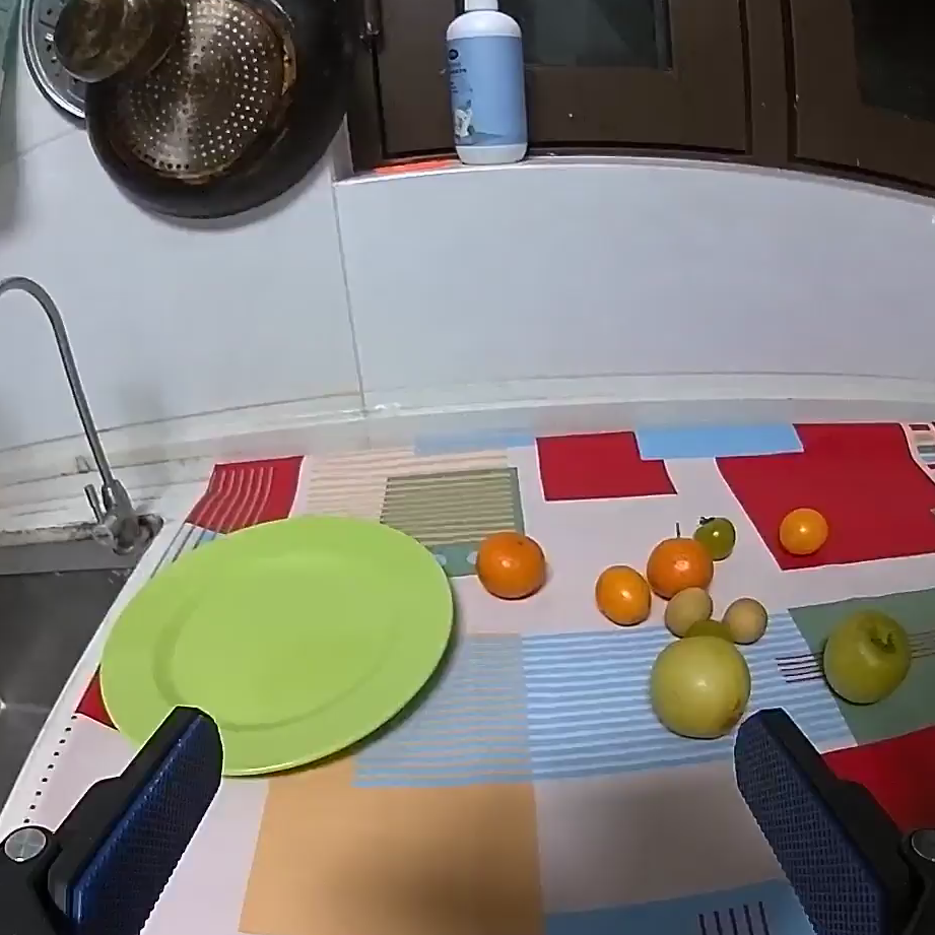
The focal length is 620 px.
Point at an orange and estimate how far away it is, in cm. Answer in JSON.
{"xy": [511, 566], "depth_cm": 36.7}
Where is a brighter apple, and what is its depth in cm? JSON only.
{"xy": [866, 654], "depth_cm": 26.4}
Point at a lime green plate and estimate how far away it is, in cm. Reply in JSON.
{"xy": [302, 631], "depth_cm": 36.2}
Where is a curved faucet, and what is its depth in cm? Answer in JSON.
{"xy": [121, 526], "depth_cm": 48.1}
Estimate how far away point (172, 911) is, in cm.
21.5
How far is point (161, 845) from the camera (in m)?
0.076
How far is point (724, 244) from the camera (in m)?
0.455
